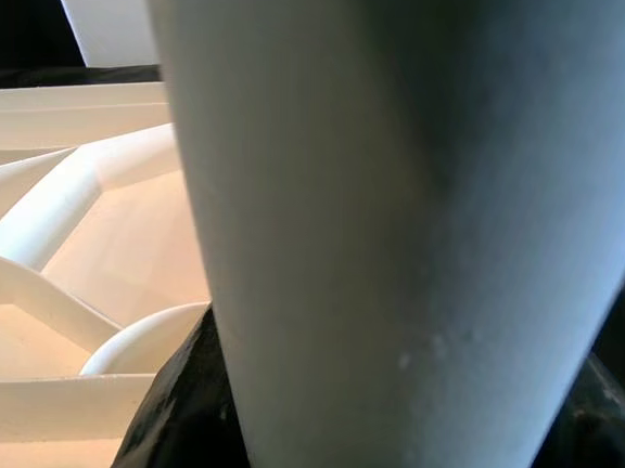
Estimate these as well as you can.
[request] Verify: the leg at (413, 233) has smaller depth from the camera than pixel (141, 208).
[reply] yes
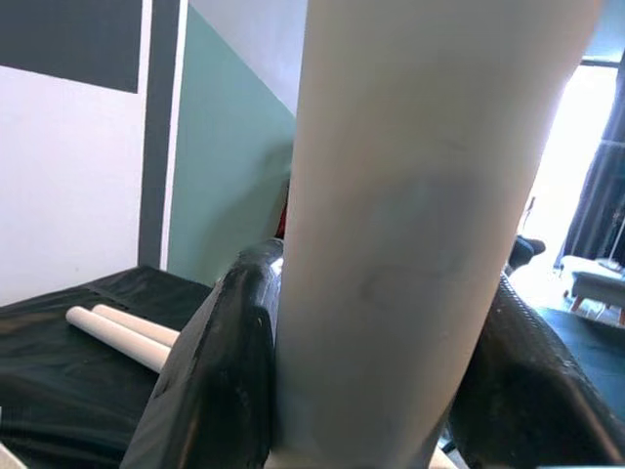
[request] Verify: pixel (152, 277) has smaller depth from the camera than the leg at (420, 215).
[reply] no
